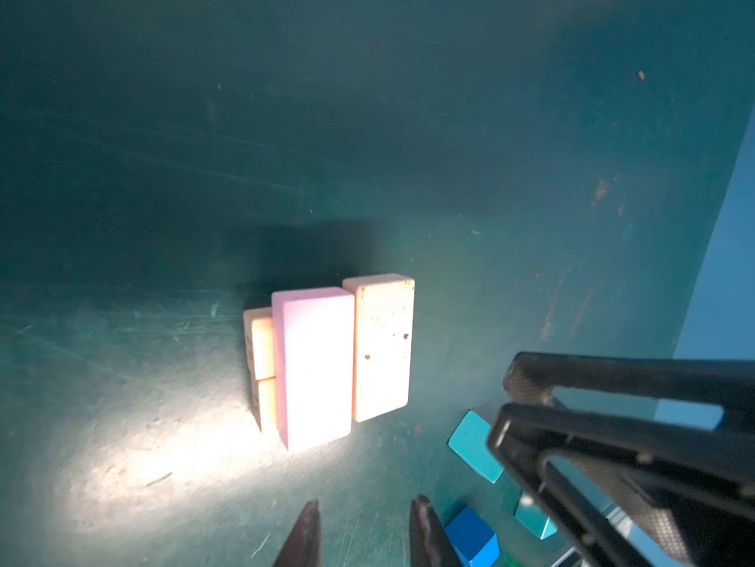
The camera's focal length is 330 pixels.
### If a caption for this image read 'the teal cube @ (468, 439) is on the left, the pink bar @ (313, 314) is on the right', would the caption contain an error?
Yes.

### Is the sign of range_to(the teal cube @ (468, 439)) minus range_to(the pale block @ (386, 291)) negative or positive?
Positive.

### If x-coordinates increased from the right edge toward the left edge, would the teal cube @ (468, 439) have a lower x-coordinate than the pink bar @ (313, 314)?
Yes.

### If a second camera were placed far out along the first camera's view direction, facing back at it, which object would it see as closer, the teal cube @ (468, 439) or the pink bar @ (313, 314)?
The teal cube.

